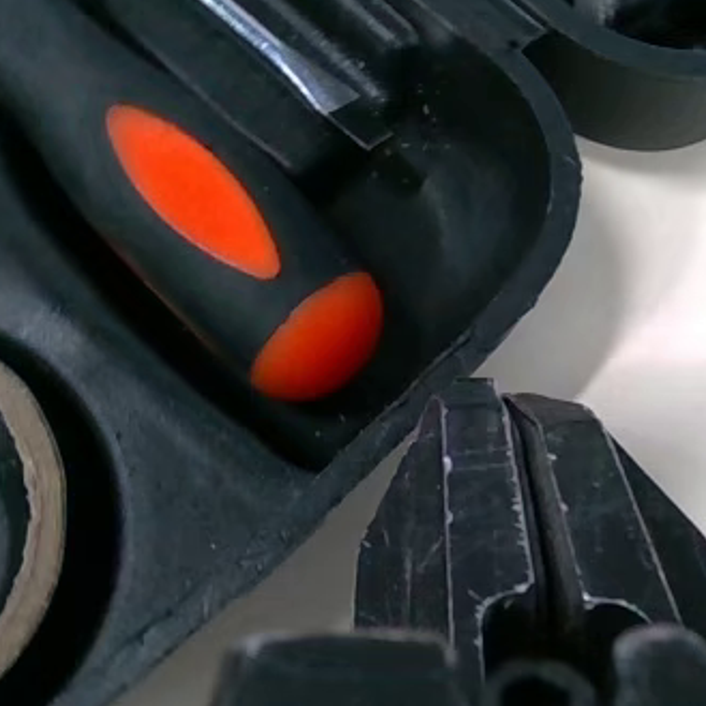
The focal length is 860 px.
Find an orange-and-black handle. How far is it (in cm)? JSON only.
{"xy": [196, 222], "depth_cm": 11.7}
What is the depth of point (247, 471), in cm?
12.5
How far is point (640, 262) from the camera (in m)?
0.14
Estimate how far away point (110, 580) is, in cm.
11.7
